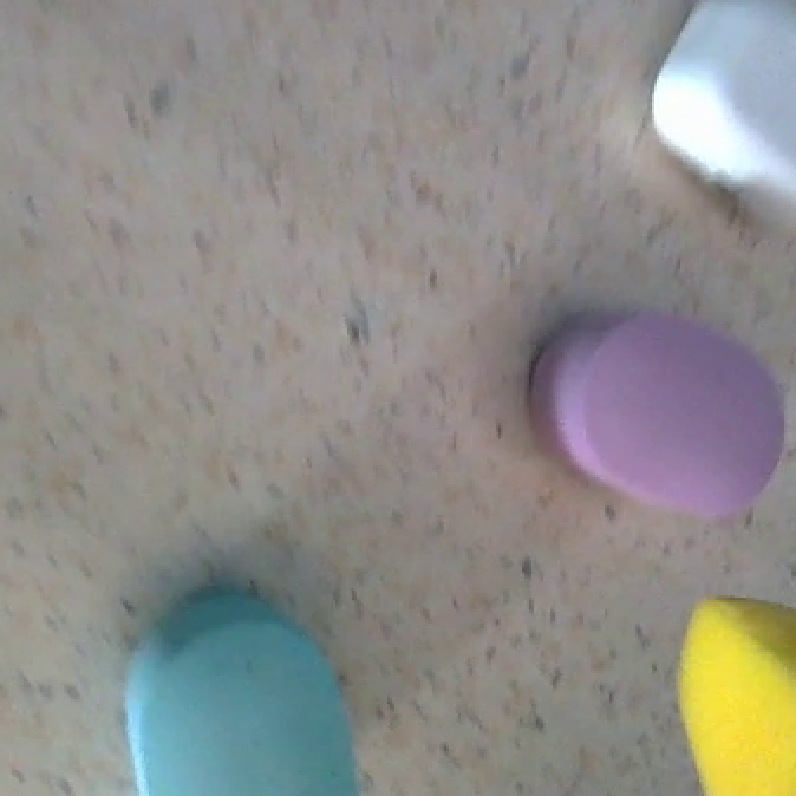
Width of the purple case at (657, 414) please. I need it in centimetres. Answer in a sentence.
A gripper closing on the purple case at (657, 414) needs an opening of about 4 centimetres.
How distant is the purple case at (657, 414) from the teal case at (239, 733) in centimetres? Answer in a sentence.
The straight-line distance between the teal case at (239, 733) and the purple case at (657, 414) is 11 centimetres.
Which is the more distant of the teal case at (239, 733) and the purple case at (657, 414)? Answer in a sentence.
Between the teal case at (239, 733) and the purple case at (657, 414), the object deeper in the scene is the purple case.
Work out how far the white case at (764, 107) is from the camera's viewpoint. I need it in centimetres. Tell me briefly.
The depth of the white case at (764, 107) is 21 centimetres.
